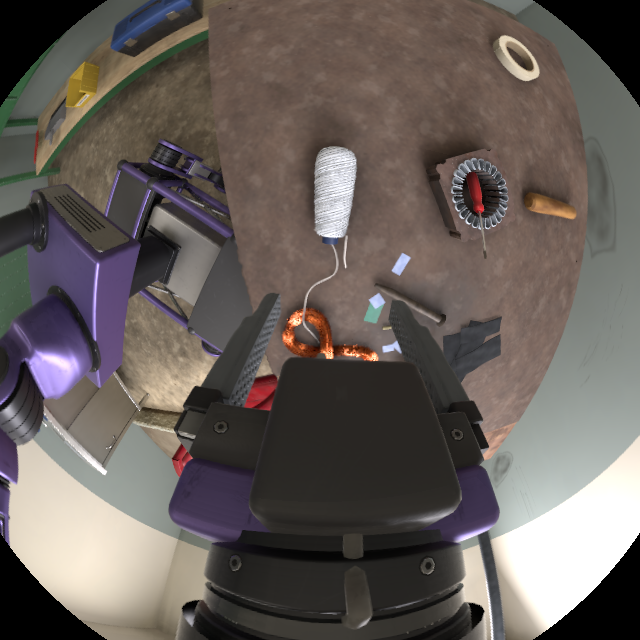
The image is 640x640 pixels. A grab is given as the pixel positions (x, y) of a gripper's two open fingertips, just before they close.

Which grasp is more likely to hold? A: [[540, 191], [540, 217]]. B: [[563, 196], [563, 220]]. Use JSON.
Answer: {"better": "A", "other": "off_balance"}

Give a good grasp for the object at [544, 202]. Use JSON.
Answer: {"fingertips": [[549, 193], [549, 219]]}

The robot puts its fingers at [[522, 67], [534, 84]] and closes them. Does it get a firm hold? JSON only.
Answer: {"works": true}

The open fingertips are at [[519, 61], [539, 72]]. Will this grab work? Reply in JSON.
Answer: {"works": true}

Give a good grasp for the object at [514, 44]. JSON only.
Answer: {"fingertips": [[518, 57], [539, 90]]}

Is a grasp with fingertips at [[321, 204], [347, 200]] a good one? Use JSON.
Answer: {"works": false, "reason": "too_narrow"}

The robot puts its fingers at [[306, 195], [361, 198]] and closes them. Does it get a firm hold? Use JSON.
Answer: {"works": true}

